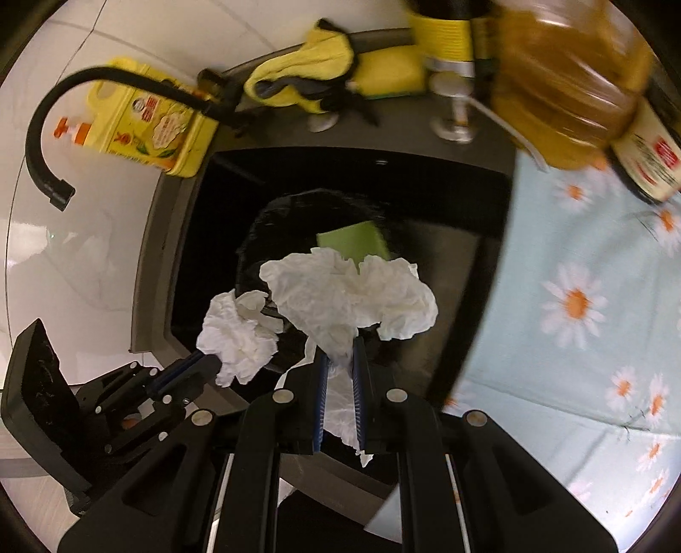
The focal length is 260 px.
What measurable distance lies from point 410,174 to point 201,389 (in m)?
0.260

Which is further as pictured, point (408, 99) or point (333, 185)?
point (333, 185)

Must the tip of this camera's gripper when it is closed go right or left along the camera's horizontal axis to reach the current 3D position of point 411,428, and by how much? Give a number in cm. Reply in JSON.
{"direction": "right", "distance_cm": 1.9}

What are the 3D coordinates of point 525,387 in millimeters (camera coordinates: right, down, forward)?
(144, 81, 150)

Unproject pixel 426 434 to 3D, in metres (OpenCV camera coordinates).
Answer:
(0.024, 0.041, 0.058)

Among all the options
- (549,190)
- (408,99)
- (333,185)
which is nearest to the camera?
(549,190)

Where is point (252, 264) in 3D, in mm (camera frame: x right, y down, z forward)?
(-125, -25, 368)

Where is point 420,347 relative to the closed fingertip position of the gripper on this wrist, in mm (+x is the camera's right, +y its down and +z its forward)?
(72, 22, 89)

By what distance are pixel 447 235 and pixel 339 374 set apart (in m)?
0.173

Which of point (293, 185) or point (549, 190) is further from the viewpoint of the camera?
point (293, 185)

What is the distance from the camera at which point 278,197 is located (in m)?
0.339

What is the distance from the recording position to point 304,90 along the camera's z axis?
0.722ft

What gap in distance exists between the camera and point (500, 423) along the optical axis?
15.6 cm

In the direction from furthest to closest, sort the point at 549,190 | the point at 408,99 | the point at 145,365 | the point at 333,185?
the point at 145,365 → the point at 333,185 → the point at 408,99 → the point at 549,190

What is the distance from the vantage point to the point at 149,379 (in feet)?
0.479

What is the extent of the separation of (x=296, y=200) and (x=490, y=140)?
24.8 cm

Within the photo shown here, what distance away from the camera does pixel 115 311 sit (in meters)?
0.340

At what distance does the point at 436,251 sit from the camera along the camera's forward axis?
9.08 inches

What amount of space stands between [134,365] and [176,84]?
14.88 inches

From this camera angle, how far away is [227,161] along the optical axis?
1.180ft

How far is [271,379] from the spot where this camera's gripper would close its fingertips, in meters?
0.225

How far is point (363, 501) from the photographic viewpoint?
0.204 metres

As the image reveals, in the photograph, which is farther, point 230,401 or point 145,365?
point 145,365

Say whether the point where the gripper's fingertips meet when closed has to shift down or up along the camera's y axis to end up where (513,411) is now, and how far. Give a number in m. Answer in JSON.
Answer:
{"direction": "down", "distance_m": 0.066}

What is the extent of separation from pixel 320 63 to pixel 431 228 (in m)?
0.205

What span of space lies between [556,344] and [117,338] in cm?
61.5

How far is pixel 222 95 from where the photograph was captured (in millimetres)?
260
